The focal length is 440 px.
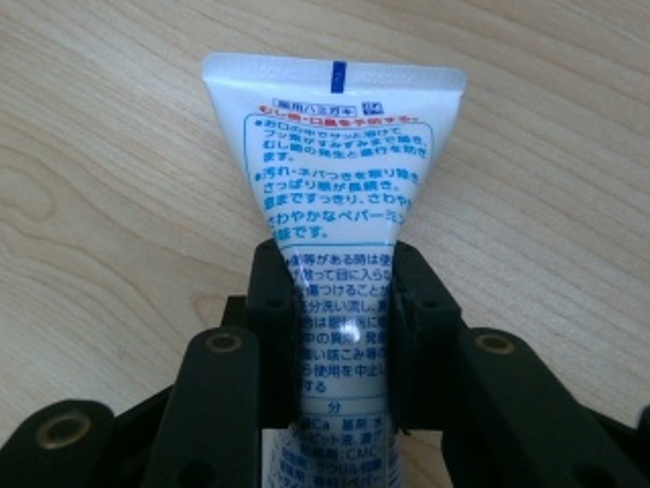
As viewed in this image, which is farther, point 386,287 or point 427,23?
point 427,23

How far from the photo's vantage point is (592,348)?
0.407 feet

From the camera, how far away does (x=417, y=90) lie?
0.10 meters

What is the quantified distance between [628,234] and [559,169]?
2.5 cm

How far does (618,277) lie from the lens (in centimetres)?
12.6

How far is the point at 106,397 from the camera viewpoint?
12.5 cm

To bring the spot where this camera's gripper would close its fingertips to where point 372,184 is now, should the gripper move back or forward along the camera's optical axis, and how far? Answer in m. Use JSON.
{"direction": "back", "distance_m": 0.022}

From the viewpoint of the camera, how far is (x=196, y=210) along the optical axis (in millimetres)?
130

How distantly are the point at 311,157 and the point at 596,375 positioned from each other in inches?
3.86

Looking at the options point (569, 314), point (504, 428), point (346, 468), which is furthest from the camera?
point (569, 314)

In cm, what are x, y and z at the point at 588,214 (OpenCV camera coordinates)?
(7.3, -0.8, 12.8)

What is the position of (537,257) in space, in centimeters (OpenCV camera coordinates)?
(5.9, 0.4, 12.7)

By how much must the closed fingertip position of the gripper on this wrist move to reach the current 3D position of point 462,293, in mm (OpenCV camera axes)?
(37, 7, 13)

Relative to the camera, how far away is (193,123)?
13.3 centimetres

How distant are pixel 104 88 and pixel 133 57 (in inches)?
0.52

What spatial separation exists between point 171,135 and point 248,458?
0.11m

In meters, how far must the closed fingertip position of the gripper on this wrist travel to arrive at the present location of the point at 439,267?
0.03

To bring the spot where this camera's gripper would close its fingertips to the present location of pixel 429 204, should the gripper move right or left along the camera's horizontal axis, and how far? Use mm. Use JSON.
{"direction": "right", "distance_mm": 29}

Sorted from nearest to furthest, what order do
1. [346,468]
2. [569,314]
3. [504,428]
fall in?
[504,428] → [346,468] → [569,314]

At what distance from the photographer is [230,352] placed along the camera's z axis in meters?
0.07

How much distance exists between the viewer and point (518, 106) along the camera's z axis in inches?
5.18

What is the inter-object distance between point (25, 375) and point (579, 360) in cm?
15.9

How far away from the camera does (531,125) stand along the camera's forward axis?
0.13 meters

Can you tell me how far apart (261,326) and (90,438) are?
0.100 feet

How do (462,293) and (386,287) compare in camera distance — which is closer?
(386,287)

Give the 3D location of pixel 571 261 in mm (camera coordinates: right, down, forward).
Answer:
(68, 5, 127)
